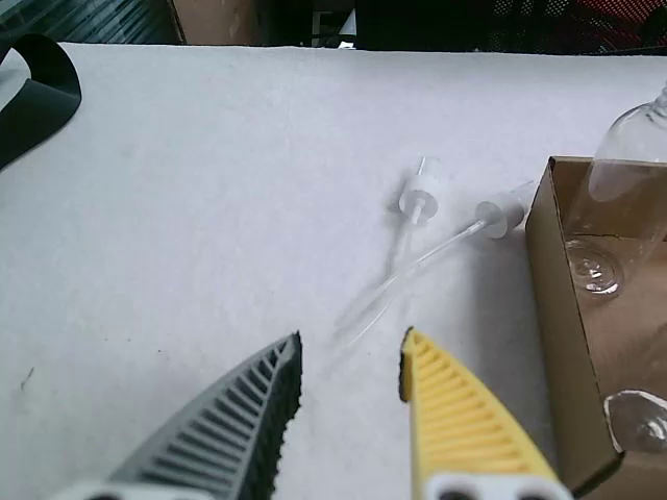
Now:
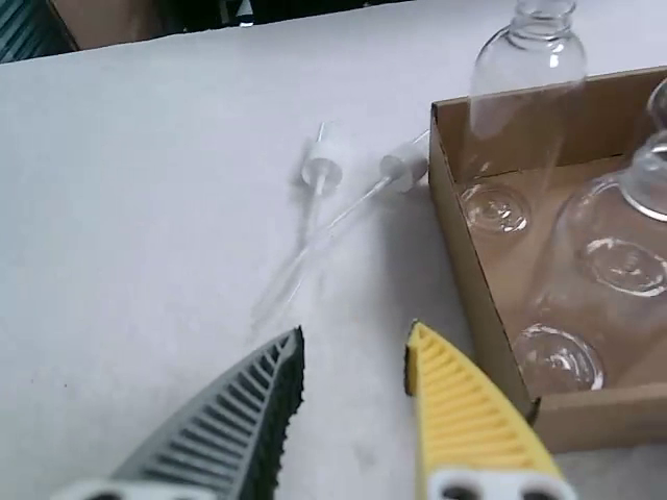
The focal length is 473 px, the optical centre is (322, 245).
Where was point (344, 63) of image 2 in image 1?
[449, 102]
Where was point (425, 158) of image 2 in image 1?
[523, 210]
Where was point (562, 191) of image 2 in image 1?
[655, 264]
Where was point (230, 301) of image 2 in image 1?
[317, 308]
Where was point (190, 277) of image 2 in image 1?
[281, 278]
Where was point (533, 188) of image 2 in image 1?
[632, 257]
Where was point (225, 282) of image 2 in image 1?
[314, 290]
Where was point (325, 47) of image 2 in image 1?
[432, 84]
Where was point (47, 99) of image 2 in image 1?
[167, 89]
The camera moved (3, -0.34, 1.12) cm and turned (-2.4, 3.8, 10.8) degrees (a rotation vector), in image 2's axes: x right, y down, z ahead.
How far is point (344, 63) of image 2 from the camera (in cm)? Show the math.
Same point in image 1: (449, 102)
Lens distortion: small
Corrected for the turn = (449, 102) rotated by (2.4, -3.8, -10.8) degrees = (387, 64)
Shift in x = 387 − 344 = 43 px
Pixels from centre = 387 − 322 = 65 px
Depth = (focal length × move right − pixels from centre × move ahead) / shift = (473 × 3 − 65 × 1.12) / 43 = (1419 − 72.8) / 43 = 1346.2 / 43 = 31.3 cm
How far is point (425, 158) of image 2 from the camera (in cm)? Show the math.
Same point in image 1: (523, 210)
Lens distortion: small
Corrected for the turn = (523, 210) rotated by (2.4, -3.8, -10.8) degrees = (476, 158)
Shift in x = 476 − 425 = 51 px
Pixels from centre = 476 − 322 = 154 px
Depth = (focal length × move right − pixels from centre × move ahead) / shift = (473 × 3 − 154 × 1.12) / 51 = (1419 − 172.48) / 51 = 1246.52 / 51 = 24.4 cm
